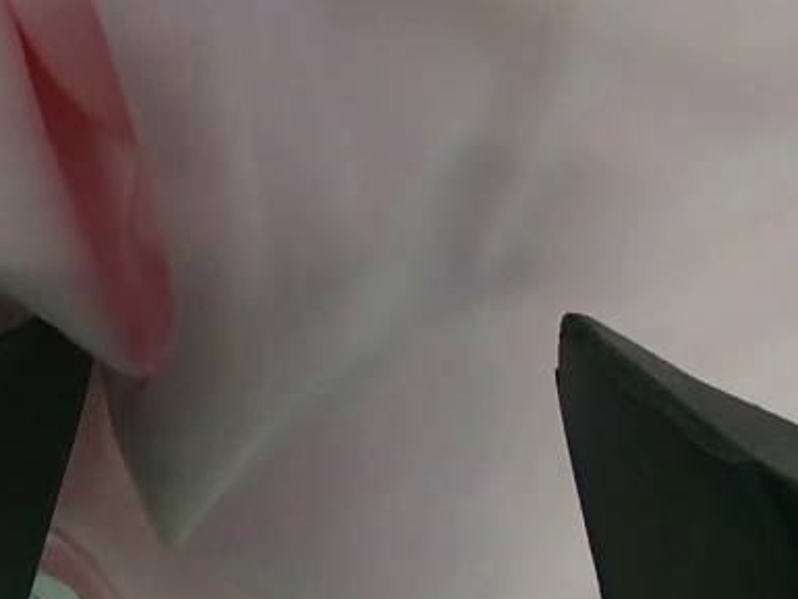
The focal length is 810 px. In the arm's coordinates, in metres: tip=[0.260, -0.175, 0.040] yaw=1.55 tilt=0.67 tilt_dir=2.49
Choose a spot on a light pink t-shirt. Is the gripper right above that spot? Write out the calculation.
Light pink t-shirt: at (367, 50)
Going straight down, the gripper lands at: (284, 287)
Offset right in the picture ~ 0.021 m
Offset up in the picture ~ 0.046 m
Picture right, in the arm's axes = (cos(yaw), sin(yaw)) = (cos(1.55), sin(1.55)) = (0.021, 1.000)
Picture up, in the arm's axes = (-sin(yaw), cos(yaw)) = (-1.000, 0.021)
Move = offset right * picture right + offset up * picture up = 0.021 * (0.021, 1.000) + 0.046 * (-1.000, 0.021) = (-0.046, 0.022) m
New position = tip + move = (0.260, -0.175) + (-0.046, 0.022) = (0.214, -0.153) m
Distance to move = sqrt((-0.046)**2 + 0.022**2) = 0.051 m
Lined up (within 0.02 m)? 0.051 >= 0.02, so no
